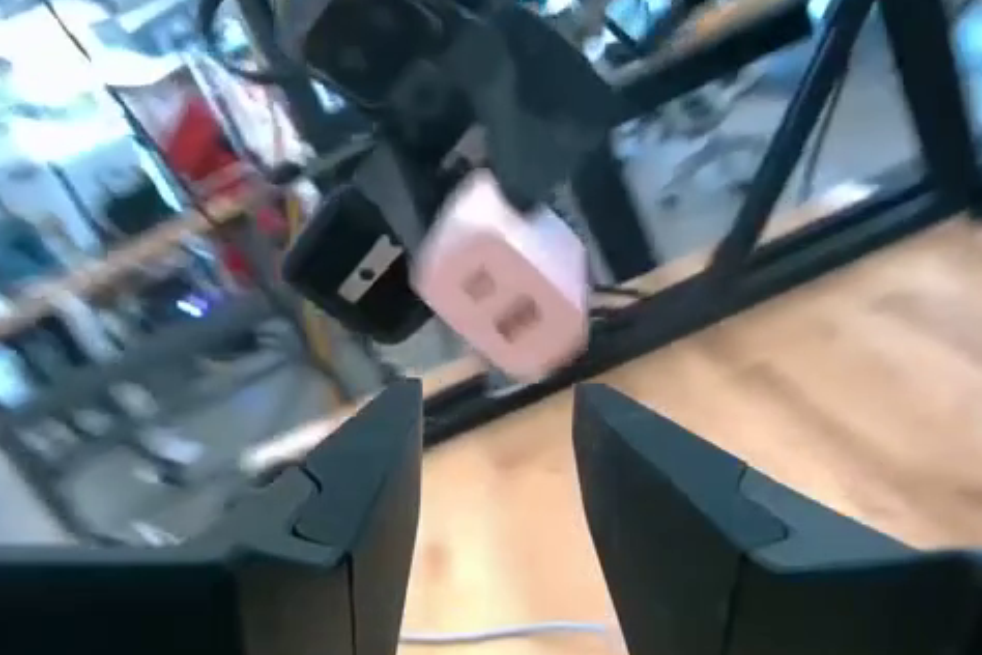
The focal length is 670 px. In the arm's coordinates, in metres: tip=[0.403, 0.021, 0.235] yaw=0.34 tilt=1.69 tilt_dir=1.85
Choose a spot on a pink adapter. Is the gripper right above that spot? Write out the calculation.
Pink adapter: at (502, 282)
Where the gripper would land: below the picture
Error right in the picture ≈ 0.008 m
Error up in the picture ≈ 0.065 m
Picture right, in the arm's axes = (cos(yaw), sin(yaw)) = (cos(0.34), sin(0.34)) = (0.943, 0.333)
Picture up, in the arm's axes = (-sin(yaw), cos(yaw)) = (-0.333, 0.943)
Move = error right × picture right + error up × picture up = 0.008 × (0.943, 0.333) + 0.065 × (-0.333, 0.943) = (-0.014, 0.064) m
Target = tip + move = (0.403, 0.021) + (-0.014, 0.064) = (0.389, 0.085) m
Distance to move = √((-0.014)² + 0.064²) = 0.066 m
Lined up (within 0.02 m)? 0.066 ≥ 0.02, so no
